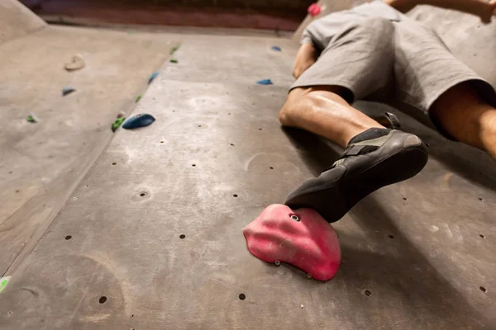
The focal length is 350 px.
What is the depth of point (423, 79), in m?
0.80
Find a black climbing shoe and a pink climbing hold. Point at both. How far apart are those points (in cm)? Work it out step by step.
Black climbing shoe: pixel (361, 172), depth ~ 55.7 cm
Pink climbing hold: pixel (295, 240), depth ~ 58.7 cm
Gap in the image plane ~ 15.3 cm
Depth gap = 58.7 - 55.7 = 3.0 cm
Total distance = sqrt(gap in the image plane**2 + depth gap**2) = sqrt(15.3**2 + 3.0**2) = 15.6 cm
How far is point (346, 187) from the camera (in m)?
0.57
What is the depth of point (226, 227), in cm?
64.1
